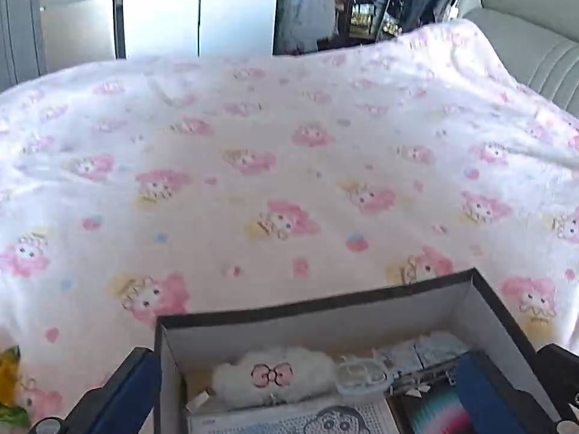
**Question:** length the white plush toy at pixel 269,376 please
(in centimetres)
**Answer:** It's 11.1 cm long.

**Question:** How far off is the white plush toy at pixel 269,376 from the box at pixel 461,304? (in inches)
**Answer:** They're about 8.3 in apart.

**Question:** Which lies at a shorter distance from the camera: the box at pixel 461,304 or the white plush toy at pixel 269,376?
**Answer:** The white plush toy, it seems.

